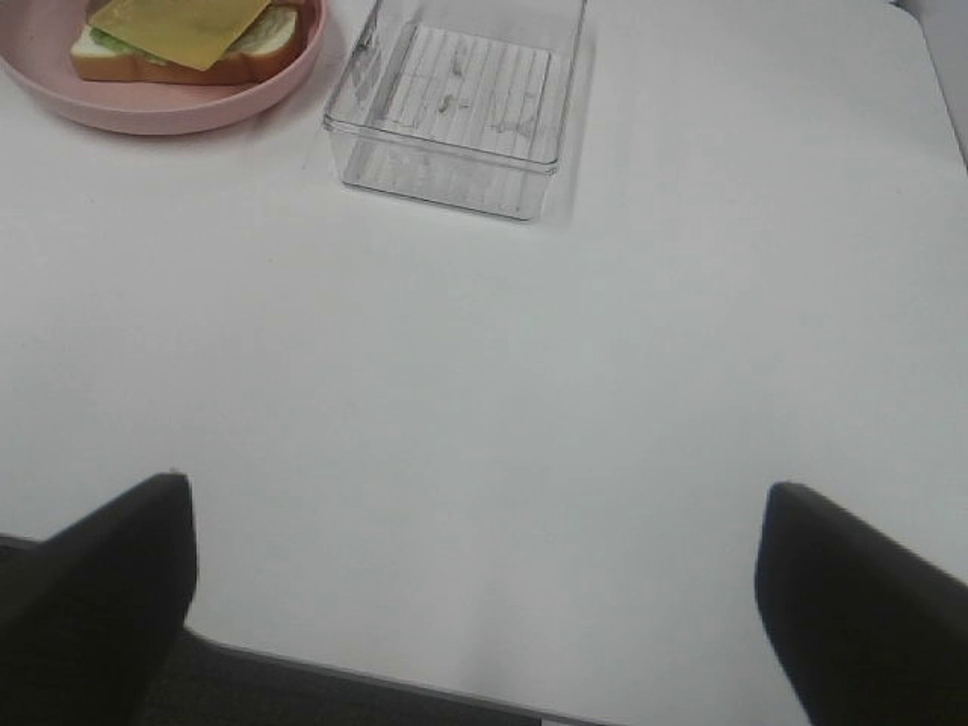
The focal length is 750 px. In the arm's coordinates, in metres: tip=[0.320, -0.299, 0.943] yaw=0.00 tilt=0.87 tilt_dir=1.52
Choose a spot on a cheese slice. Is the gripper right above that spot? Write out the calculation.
Cheese slice: at (189, 34)
Spot straight below the gripper: (444, 667)
Error right in the image: about -0.161 m
Error up in the image: about 0.359 m
Image right, in the arm's axes = (cos(yaw), sin(yaw)) = (cos(0.00), sin(0.00)) = (1.000, 0.000)
Image up, in the arm's axes = (-sin(yaw), cos(yaw)) = (0.000, 1.000)
Move = error right * image right + error up * image up = -0.161 * (1.000, 0.000) + 0.359 * (0.000, 1.000) = (-0.161, 0.359) m
Target = tip + move = (0.320, -0.299) + (-0.161, 0.359) = (0.159, 0.060) m
Length of the move = sqrt((-0.161)^2 + 0.359^2) = 0.393 m
Lined up (within 0.02 m)? 0.393 >= 0.02, so no
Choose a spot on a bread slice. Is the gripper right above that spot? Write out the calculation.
Bread slice: at (269, 44)
Spot straight below the gripper: (444, 667)
Error right in the image: about -0.114 m
Error up in the image: about 0.360 m
Image right, in the arm's axes = (cos(yaw), sin(yaw)) = (cos(0.00), sin(0.00)) = (1.000, 0.000)
Image up, in the arm's axes = (-sin(yaw), cos(yaw)) = (0.000, 1.000)
Move = error right * image right + error up * image up = -0.114 * (1.000, 0.000) + 0.360 * (0.000, 1.000) = (-0.114, 0.360) m
Target = tip + move = (0.320, -0.299) + (-0.114, 0.360) = (0.206, 0.061) m
Length of the move = sqrt((-0.114)^2 + 0.360^2) = 0.378 m
Lined up (within 0.02 m)? 0.378 >= 0.02, so no
